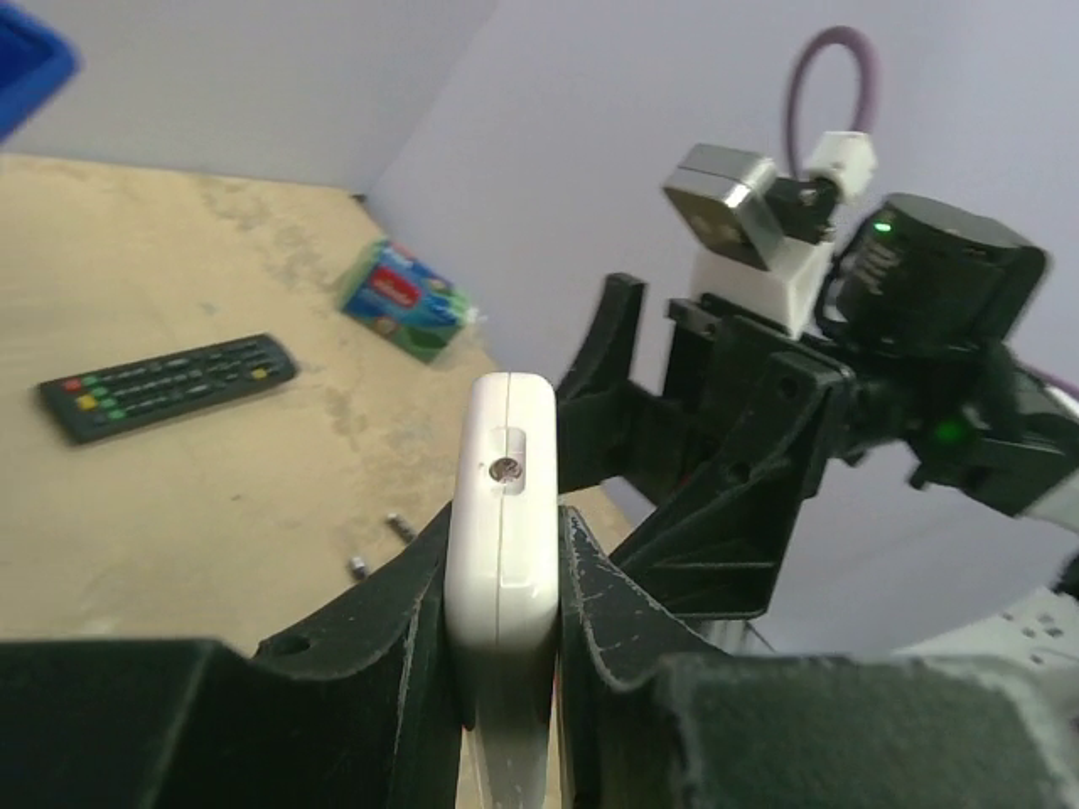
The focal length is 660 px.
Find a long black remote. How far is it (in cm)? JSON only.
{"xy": [103, 403], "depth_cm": 42.2}
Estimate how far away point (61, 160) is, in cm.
56.1
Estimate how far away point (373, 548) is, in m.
0.521
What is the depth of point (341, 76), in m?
0.723
